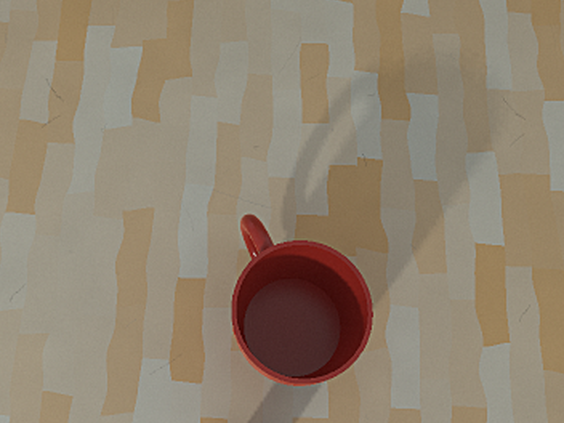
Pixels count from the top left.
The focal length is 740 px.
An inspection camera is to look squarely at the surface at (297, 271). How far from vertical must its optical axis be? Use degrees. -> 81
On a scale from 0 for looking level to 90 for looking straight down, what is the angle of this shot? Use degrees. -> 74
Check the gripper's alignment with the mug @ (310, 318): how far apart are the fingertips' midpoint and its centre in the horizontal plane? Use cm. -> 7.3
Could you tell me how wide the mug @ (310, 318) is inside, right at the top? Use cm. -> 7.0
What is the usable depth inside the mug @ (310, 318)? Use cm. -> 7.0
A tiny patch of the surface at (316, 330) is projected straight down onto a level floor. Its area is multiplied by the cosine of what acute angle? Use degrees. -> 0
